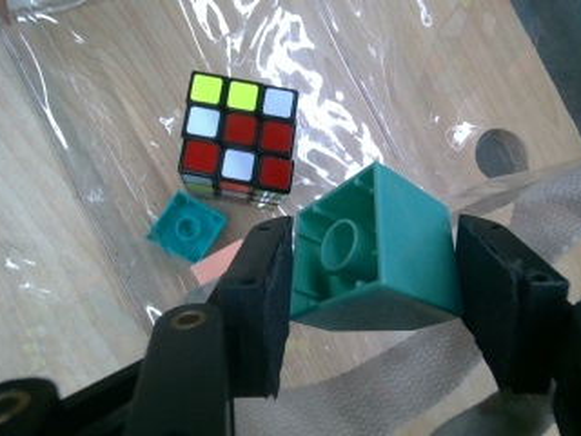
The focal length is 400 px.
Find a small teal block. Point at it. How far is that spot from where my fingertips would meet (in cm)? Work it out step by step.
Where the fingertips would meet: at (374, 241), depth ≈ 11.2 cm
Small teal block: at (186, 226), depth ≈ 23.6 cm
Ahead = object depth - fingertip depth = 23.6 - 11.2 = 12.4 cm
Right of the fingertips ≈ -10.3 cm
Down from the fingertips ≈ -0.2 cm
Total distance = √(ahead² + right² + down²) = √(12.4² + (-10.3)² + (-0.2)²) = 16.1 cm
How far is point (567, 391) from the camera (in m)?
0.066
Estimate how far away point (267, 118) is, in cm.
20.5
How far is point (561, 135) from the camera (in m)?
0.334
